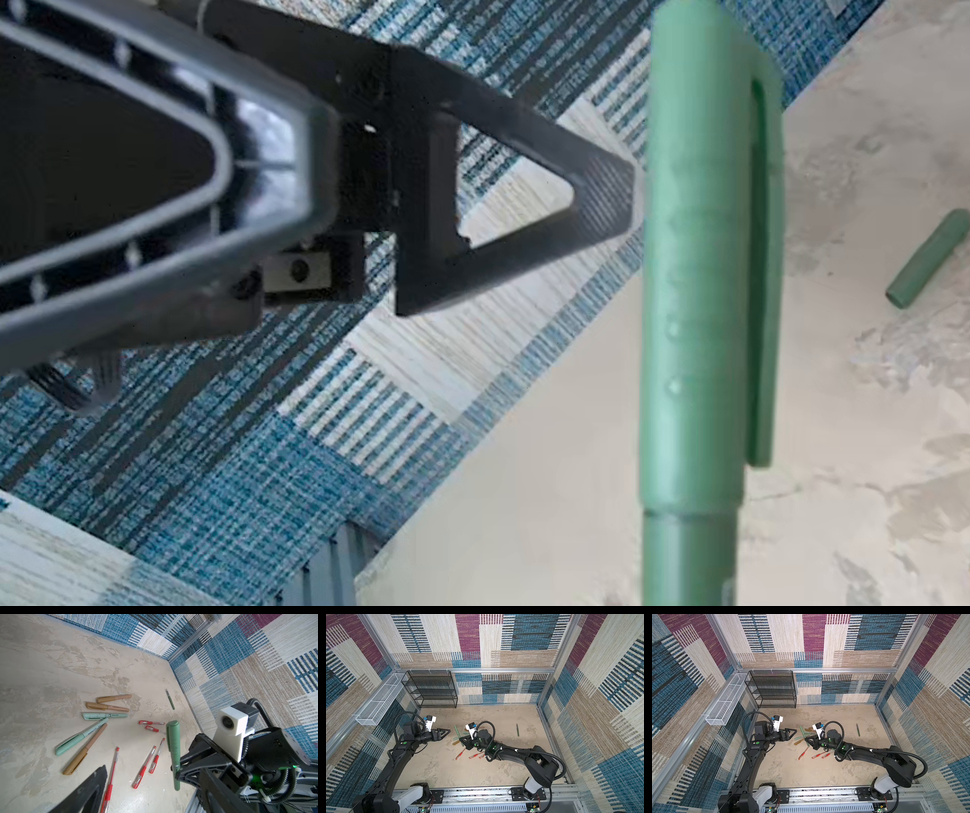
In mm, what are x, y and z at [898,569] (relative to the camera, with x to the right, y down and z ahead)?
(165, 101, 273)

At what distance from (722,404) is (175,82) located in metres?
0.084

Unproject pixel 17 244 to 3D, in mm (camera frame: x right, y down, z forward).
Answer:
(-68, -8, 141)

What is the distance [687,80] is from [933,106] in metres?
0.435

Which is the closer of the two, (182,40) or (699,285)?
(699,285)

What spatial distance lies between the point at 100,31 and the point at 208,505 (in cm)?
56.9

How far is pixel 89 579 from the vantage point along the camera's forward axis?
2.109ft

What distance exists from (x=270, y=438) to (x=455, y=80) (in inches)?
19.03

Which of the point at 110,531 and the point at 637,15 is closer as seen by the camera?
the point at 637,15

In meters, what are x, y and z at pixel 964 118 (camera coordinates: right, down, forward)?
(0.281, -0.104, 0.399)

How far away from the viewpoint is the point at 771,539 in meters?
0.330

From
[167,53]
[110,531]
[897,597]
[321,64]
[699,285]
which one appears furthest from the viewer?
[110,531]

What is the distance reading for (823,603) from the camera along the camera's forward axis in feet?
0.952

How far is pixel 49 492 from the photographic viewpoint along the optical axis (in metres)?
0.618

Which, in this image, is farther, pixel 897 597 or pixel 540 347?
pixel 540 347

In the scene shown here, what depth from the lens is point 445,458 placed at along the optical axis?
66.9 cm

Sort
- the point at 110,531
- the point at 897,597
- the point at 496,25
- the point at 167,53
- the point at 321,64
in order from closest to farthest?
1. the point at 167,53
2. the point at 321,64
3. the point at 897,597
4. the point at 496,25
5. the point at 110,531

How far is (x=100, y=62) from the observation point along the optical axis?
0.122 metres

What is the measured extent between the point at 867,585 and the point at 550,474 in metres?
0.243

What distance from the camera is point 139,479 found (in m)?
0.628

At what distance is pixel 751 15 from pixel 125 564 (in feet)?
2.036

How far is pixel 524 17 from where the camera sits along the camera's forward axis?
1.871 feet

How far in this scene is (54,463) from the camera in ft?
2.011
